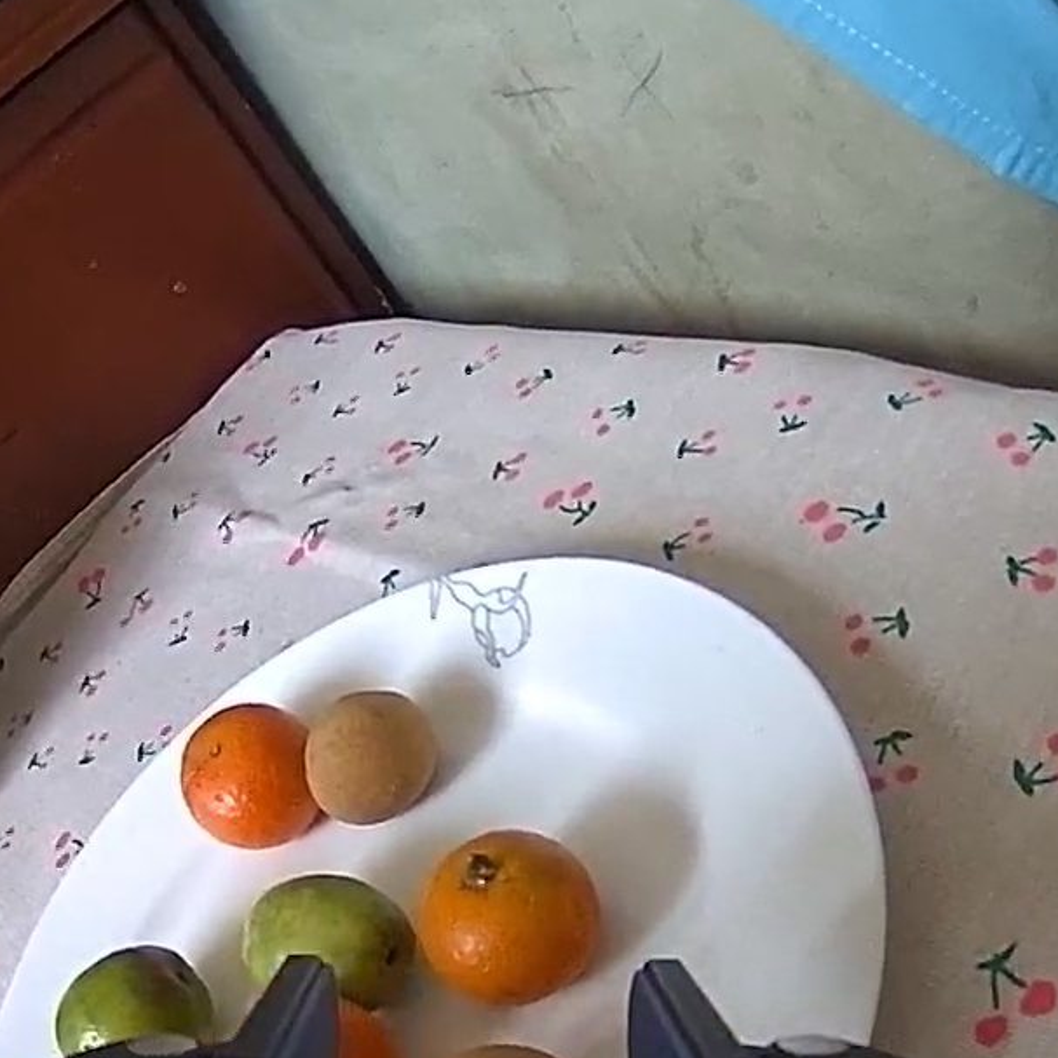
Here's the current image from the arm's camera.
**Question:** Estimate the camera's range to the orange at (508,917). Give it in inches.
**Answer:** 8.4 inches

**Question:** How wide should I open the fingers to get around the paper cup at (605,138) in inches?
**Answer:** I'd need a view that shows the paper cup, and this one doesn't.

